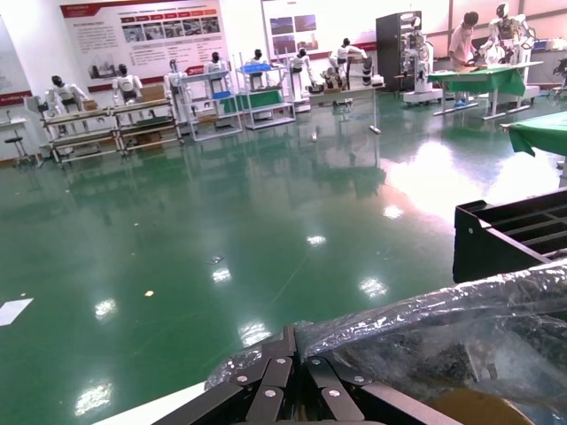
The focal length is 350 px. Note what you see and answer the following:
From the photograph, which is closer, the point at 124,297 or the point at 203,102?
the point at 124,297

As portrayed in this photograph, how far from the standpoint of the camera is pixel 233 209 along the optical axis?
3082 millimetres

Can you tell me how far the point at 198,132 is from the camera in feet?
21.981

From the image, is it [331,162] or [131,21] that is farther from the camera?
[131,21]

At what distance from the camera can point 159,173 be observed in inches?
177.54

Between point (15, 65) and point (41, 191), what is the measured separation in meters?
3.012

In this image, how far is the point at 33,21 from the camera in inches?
232.04

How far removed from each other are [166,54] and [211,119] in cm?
155.6

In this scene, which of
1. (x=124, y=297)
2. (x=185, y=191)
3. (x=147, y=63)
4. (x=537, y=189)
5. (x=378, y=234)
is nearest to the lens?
(x=124, y=297)

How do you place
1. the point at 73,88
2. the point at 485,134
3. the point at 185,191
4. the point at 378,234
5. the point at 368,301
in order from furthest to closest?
the point at 73,88
the point at 485,134
the point at 185,191
the point at 378,234
the point at 368,301

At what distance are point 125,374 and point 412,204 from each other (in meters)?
2.205

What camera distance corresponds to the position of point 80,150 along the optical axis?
247.54 inches

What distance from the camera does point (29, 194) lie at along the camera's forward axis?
4438mm

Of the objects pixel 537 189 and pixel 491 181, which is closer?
pixel 537 189

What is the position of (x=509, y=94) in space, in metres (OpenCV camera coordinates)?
(3.178, -1.622, 4.779)

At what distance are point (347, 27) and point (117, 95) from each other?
477.7 cm

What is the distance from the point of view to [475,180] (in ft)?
9.766

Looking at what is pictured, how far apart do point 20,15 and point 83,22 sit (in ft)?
3.000

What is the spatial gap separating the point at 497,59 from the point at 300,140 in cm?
320.5

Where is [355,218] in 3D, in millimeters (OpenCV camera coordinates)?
(559, 55, 2613)

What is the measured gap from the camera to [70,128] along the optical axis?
20.297 ft

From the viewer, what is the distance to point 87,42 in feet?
20.743

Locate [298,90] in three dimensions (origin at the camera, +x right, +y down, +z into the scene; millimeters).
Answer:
(329, -2330, 6733)
